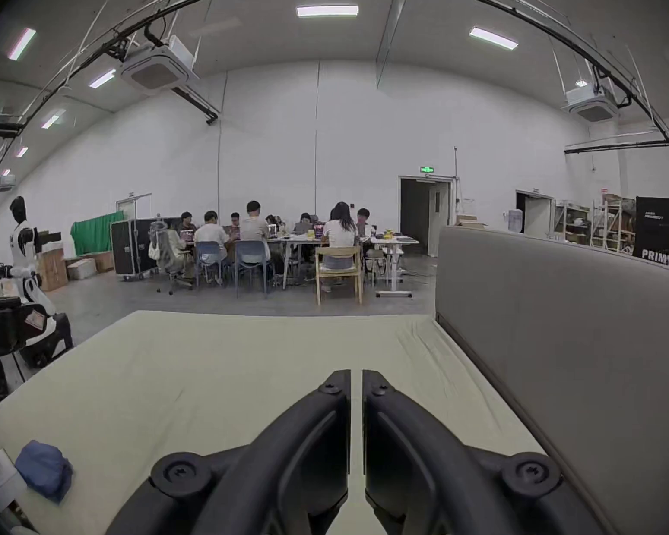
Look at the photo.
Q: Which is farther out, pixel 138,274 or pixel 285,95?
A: pixel 285,95
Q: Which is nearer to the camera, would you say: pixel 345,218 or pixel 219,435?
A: pixel 219,435
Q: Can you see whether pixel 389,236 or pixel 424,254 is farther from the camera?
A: pixel 424,254
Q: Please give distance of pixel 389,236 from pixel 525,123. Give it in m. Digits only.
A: 6.85
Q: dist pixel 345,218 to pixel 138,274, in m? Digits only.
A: 4.63
